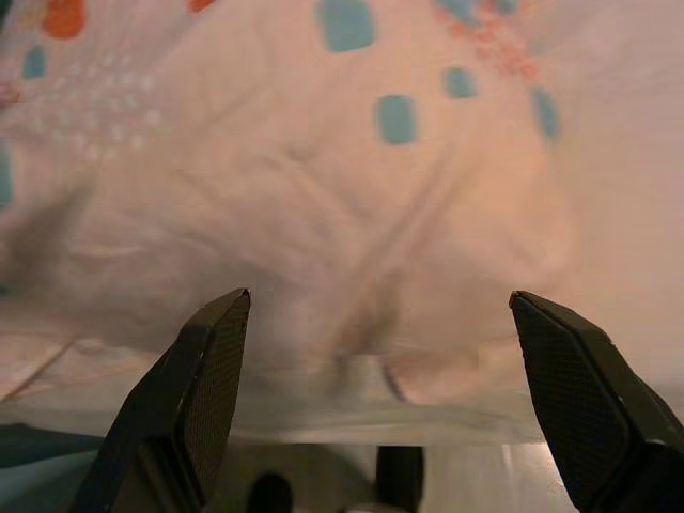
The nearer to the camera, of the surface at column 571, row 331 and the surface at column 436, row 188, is the surface at column 571, row 331.
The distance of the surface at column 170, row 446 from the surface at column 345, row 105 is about 145 millimetres.
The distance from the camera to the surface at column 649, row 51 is 305 millimetres.
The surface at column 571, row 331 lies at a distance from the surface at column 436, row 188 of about 97 millimetres.
